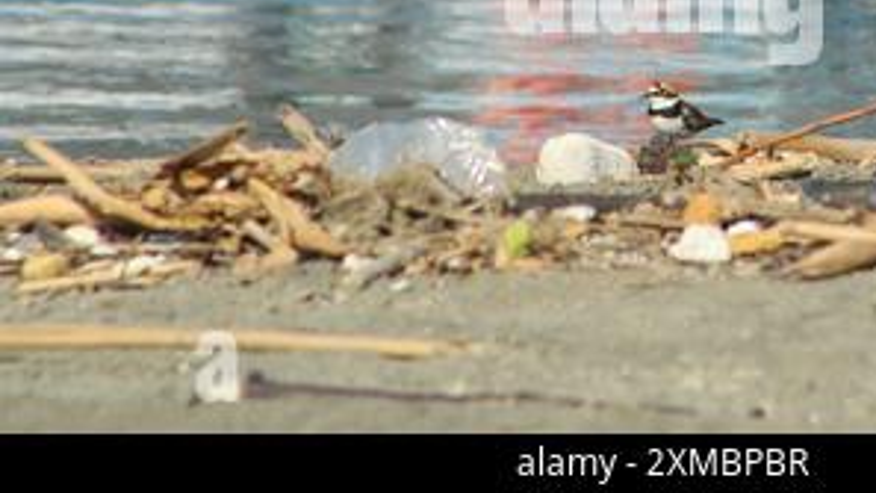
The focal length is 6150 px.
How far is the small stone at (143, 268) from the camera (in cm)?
1238.3
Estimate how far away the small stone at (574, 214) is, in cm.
1276.6
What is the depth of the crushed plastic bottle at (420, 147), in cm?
1352.3
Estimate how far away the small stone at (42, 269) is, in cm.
1228.1
